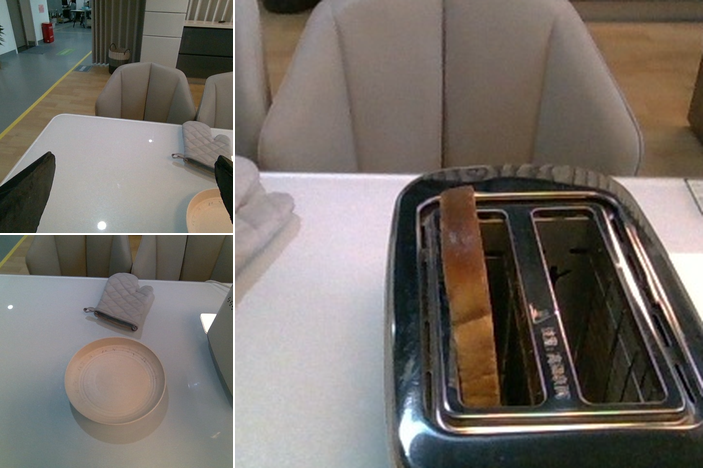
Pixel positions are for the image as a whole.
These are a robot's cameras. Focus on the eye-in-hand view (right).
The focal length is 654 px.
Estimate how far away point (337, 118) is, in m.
0.889
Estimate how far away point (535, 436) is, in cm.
25.9
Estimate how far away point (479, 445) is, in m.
0.257
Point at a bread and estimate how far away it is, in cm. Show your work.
Location: (469, 303)
Endpoints: (447, 300), (490, 294)
Span in pixels = sqrt((490 - 447)**2 + (300 - 294)**2) = 43 px
Physical span ~ 2.0 cm
Depth = focal length * physical span / span in pixels = 654 * 2.0 / 43 = 30.4 cm
